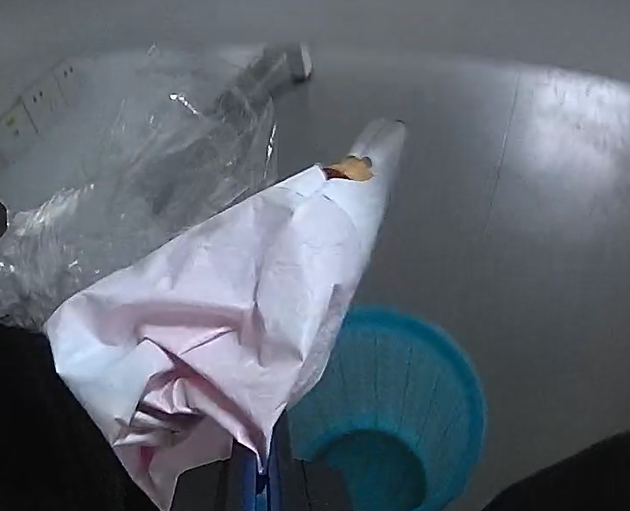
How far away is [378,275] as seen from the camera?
0.96m

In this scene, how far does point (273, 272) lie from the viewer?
0.394 ft

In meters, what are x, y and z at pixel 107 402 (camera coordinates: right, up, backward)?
(-0.046, -0.033, -0.109)

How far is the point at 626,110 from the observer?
1.21 metres

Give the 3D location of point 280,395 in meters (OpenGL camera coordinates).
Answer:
(-0.007, -0.030, -0.109)

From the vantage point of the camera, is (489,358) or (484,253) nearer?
(489,358)

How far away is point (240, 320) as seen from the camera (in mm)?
117

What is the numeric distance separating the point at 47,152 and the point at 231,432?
0.93 m

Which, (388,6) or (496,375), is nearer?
(388,6)

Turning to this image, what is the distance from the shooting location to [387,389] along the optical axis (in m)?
0.69

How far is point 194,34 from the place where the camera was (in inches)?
7.34

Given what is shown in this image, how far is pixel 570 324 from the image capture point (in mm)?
826

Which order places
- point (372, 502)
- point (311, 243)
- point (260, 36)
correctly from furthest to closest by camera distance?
point (372, 502), point (260, 36), point (311, 243)

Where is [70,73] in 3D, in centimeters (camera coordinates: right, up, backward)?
(-44.6, 35.1, -87.7)

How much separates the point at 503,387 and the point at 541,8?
0.73 m

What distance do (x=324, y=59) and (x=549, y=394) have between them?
1186mm

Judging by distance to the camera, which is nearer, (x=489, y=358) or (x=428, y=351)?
(x=428, y=351)

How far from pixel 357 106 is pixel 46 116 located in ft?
2.57

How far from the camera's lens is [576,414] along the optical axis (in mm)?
717

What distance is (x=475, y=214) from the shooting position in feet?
3.36

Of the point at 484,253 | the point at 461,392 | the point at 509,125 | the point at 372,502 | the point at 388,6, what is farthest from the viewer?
the point at 509,125

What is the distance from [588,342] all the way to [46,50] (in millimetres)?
858

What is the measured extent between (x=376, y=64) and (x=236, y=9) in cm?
142.4
